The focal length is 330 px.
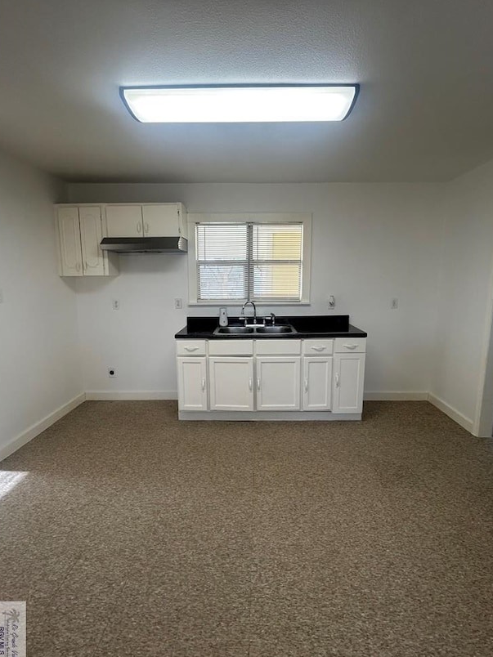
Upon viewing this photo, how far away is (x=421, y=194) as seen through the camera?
3.78 metres

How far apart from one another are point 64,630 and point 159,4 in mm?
2580

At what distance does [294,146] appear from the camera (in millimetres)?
2675

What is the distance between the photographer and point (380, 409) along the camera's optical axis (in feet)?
12.4

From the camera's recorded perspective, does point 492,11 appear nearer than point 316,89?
Yes

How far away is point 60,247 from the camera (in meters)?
3.61

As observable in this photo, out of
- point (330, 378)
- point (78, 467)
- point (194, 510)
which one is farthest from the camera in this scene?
point (330, 378)

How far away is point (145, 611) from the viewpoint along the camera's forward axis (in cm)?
149

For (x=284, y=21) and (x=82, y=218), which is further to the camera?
(x=82, y=218)

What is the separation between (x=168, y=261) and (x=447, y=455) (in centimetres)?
339

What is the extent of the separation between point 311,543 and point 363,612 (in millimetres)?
432

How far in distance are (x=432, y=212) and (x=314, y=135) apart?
2.12 meters

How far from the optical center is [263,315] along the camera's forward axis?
3.96 m

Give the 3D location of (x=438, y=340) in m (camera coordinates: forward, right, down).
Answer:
(3.88, 2.25, 0.14)

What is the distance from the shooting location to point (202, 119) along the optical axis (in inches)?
82.8

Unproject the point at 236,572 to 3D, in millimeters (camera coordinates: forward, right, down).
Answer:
(1685, -49, 1248)

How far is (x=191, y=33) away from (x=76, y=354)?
3488 millimetres

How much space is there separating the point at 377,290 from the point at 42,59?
11.5 feet

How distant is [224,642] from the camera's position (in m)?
1.35

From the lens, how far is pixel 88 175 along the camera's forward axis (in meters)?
3.52

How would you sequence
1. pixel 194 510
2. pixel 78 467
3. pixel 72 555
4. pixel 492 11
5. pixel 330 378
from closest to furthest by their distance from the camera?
pixel 492 11 < pixel 72 555 < pixel 194 510 < pixel 78 467 < pixel 330 378

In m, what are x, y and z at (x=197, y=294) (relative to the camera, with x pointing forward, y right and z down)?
(3.94, -0.57, -0.40)

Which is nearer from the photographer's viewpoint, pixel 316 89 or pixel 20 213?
pixel 316 89
